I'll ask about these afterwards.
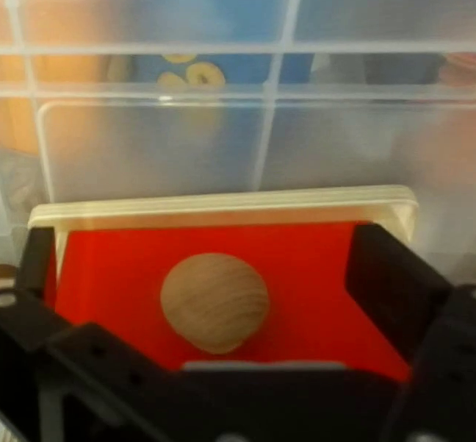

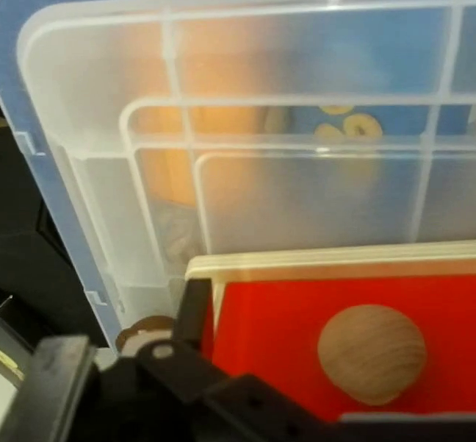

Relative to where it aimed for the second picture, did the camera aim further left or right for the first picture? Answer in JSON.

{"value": "right"}

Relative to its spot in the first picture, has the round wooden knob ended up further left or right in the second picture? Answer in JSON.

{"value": "right"}

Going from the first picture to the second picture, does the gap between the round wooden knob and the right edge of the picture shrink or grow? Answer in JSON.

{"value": "shrink"}

